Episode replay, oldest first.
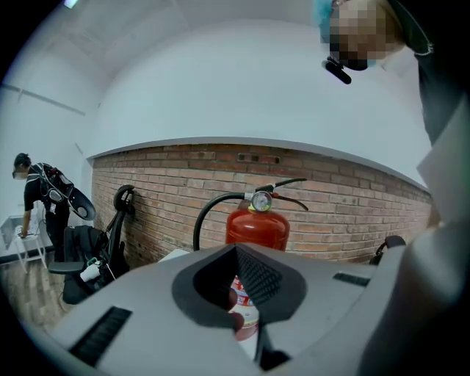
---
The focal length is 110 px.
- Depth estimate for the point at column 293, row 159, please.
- That's 56 cm.
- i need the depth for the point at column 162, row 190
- 69 cm or so.
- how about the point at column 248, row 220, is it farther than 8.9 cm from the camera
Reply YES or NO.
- YES
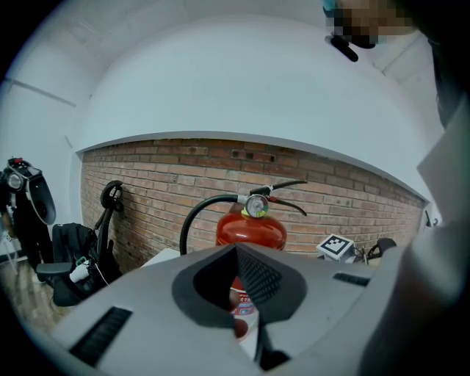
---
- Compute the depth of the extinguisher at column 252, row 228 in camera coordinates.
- Depth: 16 cm.
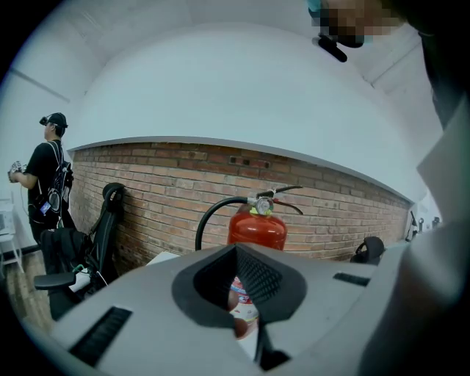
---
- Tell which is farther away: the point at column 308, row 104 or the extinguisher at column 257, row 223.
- The point at column 308, row 104 sits farther back.
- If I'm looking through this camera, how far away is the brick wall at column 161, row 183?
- Depth: 62 cm.
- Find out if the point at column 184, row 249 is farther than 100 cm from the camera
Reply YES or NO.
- NO
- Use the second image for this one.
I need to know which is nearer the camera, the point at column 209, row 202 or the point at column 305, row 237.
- The closer one is the point at column 209, row 202.
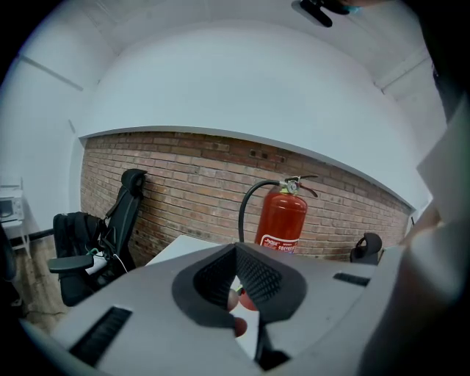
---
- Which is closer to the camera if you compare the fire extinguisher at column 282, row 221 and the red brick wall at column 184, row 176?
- The fire extinguisher is closer.
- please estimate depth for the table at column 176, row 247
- Approximately 54 cm.
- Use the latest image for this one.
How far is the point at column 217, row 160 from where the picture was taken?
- 69 cm.
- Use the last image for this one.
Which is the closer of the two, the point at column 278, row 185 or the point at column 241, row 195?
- The point at column 278, row 185, it seems.
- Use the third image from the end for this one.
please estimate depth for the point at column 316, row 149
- Depth: 43 cm.
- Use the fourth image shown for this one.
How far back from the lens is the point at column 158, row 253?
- Its depth is about 73 cm.
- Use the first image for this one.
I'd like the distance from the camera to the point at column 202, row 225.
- Looks like 64 cm.
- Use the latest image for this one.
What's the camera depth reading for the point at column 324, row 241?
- Maybe 67 cm.
